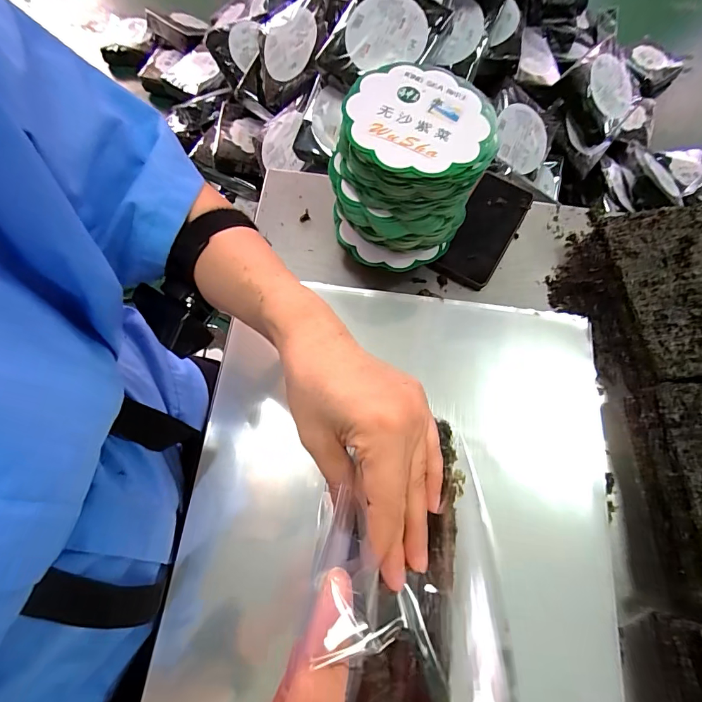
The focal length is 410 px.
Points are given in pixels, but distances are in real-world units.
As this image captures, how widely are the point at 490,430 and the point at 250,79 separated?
974 mm

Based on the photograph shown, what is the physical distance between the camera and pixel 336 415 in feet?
0.69

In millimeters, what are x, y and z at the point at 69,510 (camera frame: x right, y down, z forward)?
(-157, 89, 229)

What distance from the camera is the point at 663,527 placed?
1.353 ft

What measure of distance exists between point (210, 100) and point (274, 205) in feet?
2.65

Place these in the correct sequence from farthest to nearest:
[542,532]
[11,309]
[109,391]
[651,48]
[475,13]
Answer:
1. [651,48]
2. [475,13]
3. [542,532]
4. [109,391]
5. [11,309]

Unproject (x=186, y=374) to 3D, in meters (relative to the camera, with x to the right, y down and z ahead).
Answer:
(-0.180, 0.026, 0.448)

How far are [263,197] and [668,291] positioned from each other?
49.5 cm

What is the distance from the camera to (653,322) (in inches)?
17.35

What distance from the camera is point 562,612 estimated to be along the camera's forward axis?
0.41m

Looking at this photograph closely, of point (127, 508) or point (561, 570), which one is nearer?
point (127, 508)

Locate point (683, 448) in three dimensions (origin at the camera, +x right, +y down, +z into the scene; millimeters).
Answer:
(320, 94, 394)

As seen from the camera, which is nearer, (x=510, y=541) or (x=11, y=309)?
(x=11, y=309)

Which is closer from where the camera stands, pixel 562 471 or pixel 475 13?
pixel 562 471

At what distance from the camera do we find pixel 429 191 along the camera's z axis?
1.213ft

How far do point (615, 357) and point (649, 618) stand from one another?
266 millimetres

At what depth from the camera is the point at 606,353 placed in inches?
18.85

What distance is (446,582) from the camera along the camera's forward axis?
9.14 inches

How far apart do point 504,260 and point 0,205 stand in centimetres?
48.9

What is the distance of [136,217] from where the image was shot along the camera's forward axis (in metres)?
0.27

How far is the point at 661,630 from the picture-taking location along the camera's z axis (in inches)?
15.09

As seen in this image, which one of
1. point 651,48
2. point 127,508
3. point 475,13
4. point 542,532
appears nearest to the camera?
point 127,508

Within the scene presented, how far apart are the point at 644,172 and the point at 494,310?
94.6 centimetres
